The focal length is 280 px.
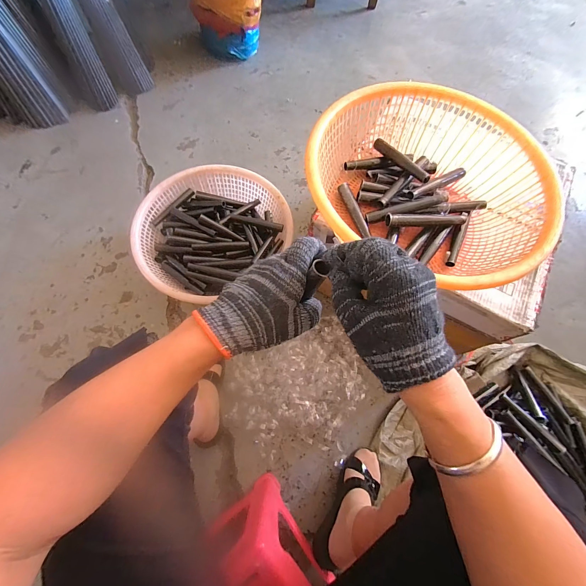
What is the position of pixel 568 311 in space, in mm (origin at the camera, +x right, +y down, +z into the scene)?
(810, 56, 824)

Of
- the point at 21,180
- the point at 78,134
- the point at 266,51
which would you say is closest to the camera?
the point at 21,180

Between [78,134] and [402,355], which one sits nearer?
[402,355]

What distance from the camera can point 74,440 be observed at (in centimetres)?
19.7

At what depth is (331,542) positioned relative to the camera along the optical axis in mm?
521

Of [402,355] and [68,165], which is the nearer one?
[402,355]

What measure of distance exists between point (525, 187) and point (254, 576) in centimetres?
74.2

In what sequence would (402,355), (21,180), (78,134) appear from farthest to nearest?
1. (78,134)
2. (21,180)
3. (402,355)

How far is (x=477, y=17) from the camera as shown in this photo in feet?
3.99

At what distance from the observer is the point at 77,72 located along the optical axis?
933 mm

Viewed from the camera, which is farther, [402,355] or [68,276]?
[68,276]

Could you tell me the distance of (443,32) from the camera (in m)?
1.21

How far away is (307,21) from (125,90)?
82.2 centimetres

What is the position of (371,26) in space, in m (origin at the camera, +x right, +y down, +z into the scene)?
(0.339, -1.156, 1.214)

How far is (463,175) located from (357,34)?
3.516ft

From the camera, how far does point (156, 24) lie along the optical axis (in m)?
1.17

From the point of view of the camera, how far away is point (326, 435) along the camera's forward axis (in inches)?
26.74

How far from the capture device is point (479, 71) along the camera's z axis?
3.747 ft

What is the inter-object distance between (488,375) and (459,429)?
623 millimetres

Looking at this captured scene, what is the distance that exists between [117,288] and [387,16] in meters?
1.57

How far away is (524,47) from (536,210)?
1285mm

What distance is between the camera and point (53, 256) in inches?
31.85

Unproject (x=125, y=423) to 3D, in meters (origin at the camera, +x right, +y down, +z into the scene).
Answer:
(-0.126, 0.098, 0.210)
